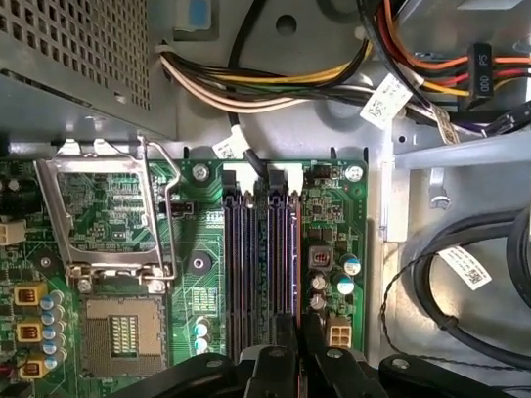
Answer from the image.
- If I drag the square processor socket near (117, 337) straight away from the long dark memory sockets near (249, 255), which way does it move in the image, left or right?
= left
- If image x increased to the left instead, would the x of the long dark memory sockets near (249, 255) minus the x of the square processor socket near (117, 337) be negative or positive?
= negative
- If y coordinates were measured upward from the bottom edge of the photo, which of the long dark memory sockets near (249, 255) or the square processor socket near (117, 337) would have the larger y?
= the long dark memory sockets
